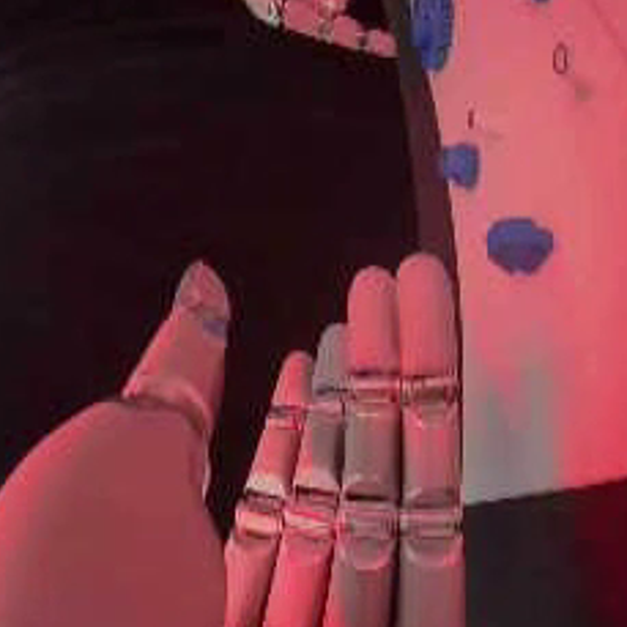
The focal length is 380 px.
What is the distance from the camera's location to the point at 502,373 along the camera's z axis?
18.7 centimetres

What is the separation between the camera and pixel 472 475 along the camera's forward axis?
0.655 ft

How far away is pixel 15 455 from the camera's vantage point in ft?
2.024

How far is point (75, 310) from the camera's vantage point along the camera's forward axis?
2.478 feet

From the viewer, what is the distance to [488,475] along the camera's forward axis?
0.184 metres

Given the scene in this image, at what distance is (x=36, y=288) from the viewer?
778 mm

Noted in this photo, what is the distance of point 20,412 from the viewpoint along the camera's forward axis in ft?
2.155

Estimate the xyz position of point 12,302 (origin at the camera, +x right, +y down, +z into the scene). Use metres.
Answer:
(-0.769, -0.065, 0.763)

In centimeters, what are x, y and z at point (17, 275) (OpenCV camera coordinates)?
(-77.2, -12.7, 79.4)

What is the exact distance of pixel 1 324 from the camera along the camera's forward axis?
0.740 m

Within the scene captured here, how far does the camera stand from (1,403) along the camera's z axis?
662 mm
